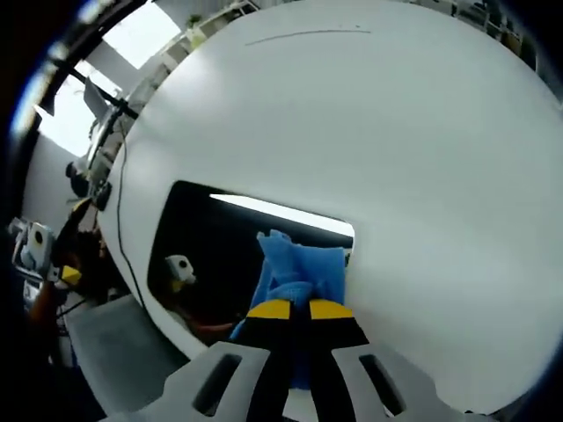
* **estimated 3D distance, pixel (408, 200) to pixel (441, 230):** 0.04 m
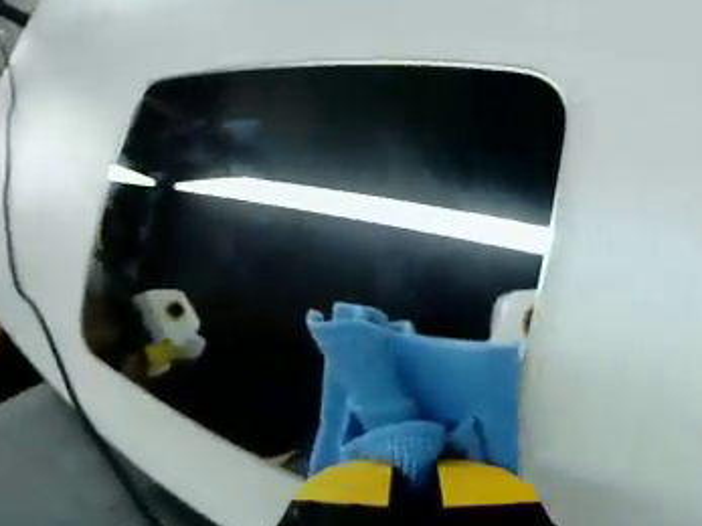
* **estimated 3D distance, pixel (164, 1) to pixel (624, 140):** 0.29 m
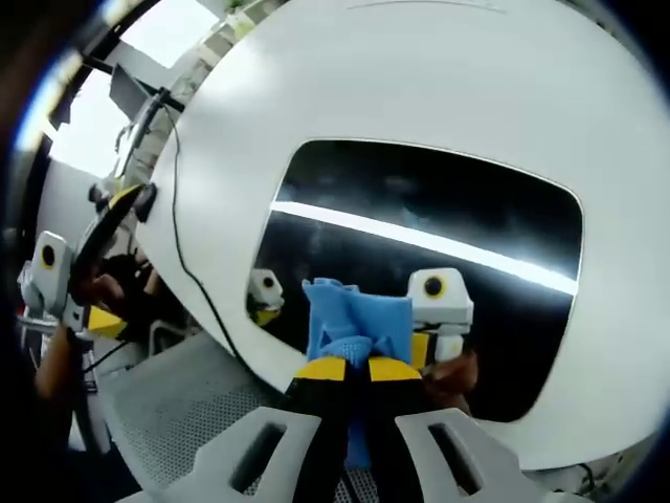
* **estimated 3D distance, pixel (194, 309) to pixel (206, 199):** 0.13 m
